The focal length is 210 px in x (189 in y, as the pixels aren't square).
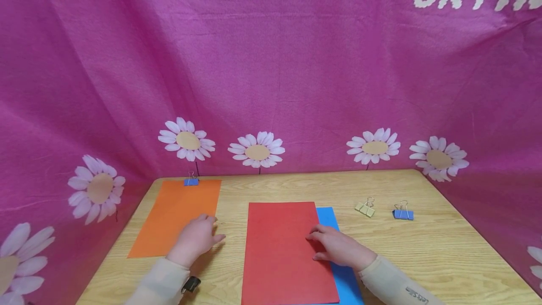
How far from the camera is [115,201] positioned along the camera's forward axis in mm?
542

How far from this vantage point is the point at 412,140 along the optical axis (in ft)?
2.315

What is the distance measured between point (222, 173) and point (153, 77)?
413 mm

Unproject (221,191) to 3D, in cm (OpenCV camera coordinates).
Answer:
(-16.1, 14.9, 74.2)

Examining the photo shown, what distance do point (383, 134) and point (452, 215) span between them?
32.1cm

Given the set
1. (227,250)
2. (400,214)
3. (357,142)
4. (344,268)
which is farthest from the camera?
(357,142)

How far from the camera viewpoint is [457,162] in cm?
61.9

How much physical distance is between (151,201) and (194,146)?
0.248 m

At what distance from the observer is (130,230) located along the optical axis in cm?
60.9

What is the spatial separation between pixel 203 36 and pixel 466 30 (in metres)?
0.565

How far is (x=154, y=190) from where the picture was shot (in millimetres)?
744

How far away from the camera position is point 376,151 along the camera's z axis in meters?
0.727

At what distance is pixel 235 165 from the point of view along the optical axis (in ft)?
2.487

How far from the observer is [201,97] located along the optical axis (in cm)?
54.1

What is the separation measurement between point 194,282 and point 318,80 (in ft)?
1.985

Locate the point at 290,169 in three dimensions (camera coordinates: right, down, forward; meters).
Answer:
(0.086, 0.071, 0.787)

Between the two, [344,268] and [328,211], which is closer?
[344,268]

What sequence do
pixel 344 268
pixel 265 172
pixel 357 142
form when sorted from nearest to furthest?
pixel 344 268, pixel 357 142, pixel 265 172

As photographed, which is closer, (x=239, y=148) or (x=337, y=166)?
(x=239, y=148)

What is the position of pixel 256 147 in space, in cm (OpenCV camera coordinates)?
(-3.4, -1.7, 67.4)

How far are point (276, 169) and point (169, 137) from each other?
38.2cm

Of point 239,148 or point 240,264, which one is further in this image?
point 239,148

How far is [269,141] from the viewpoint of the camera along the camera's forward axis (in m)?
0.662
